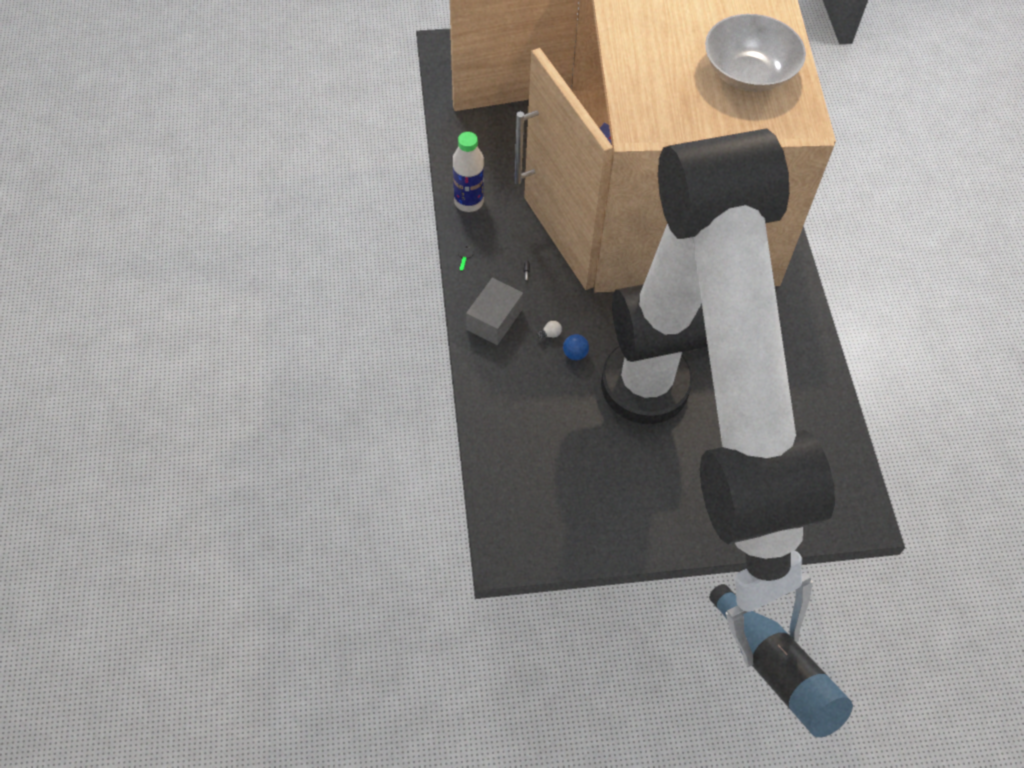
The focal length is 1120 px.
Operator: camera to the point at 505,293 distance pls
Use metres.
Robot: 1.74
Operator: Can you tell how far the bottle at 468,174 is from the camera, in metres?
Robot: 1.80
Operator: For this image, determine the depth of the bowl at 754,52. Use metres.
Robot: 1.61
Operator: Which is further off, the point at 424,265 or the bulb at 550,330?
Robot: point at 424,265
